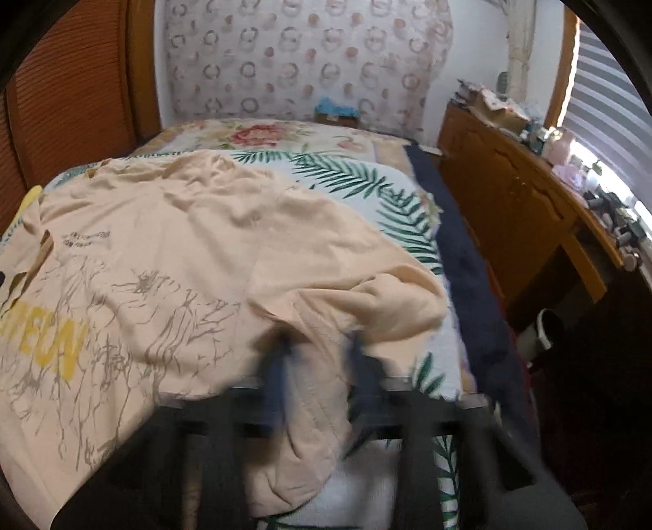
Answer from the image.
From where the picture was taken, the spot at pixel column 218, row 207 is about 0.20 meters away.
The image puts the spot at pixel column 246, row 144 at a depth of 0.97 meters.
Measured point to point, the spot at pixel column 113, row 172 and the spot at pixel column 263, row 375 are 0.36 meters apart.
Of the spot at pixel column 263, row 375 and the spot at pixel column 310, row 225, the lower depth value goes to the spot at pixel column 263, row 375.
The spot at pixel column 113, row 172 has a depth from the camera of 0.25 meters.
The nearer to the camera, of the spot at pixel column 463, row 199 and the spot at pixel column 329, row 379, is the spot at pixel column 329, row 379.
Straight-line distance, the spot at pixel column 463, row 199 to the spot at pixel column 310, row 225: 1.64 meters.
